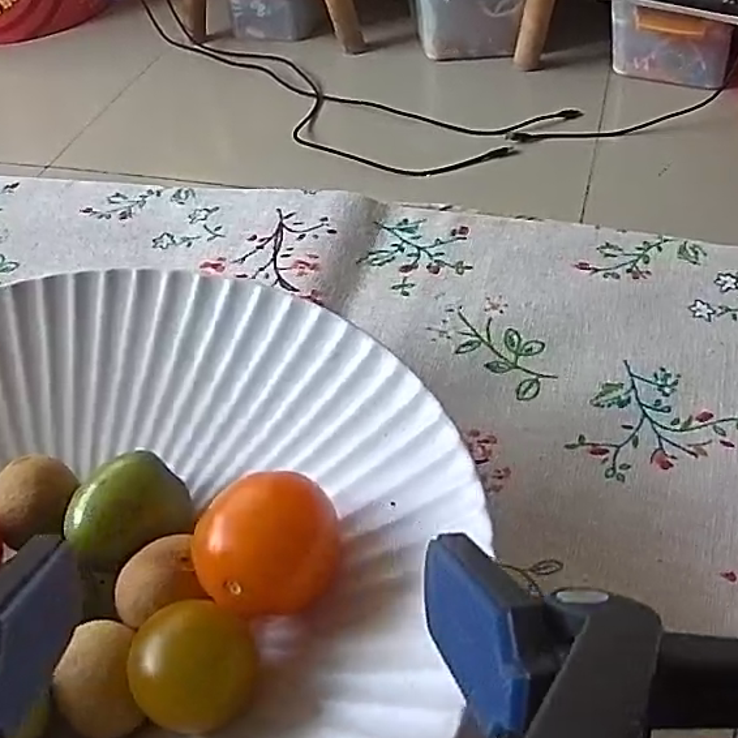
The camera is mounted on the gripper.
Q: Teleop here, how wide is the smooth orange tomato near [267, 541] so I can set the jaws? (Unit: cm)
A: 3.3
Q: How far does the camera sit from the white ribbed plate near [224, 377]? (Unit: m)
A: 0.270
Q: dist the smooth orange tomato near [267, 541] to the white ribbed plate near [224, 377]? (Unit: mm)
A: 72
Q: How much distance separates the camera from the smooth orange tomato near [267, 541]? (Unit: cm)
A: 20.6
